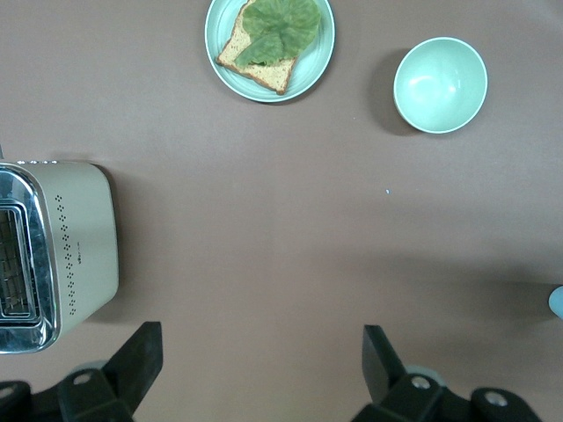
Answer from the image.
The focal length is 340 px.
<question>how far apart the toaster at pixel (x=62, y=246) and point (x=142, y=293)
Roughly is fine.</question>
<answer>20 centimetres.</answer>
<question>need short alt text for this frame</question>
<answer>Toaster, bowl and leaf-topped bread on a plate</answer>
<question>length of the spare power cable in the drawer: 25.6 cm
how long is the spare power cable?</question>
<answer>25.6 cm</answer>
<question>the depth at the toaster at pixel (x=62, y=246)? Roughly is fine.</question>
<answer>45 centimetres.</answer>
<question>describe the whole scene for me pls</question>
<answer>A grey-beige surface seen from above, with a white and chrome toaster partly in view on the left and black gripper parts at the bottom. At the top there's a mint plate holding a slice of bread with a green leaf on it, and a mint bowl sits to the right. A small bit of a light blue object pokes in at the right edge.</answer>
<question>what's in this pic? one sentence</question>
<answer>A robot gripper's view of a tabletop with a toaster, an empty-looking bowl, and a plate of bread topped with a leafy green.</answer>
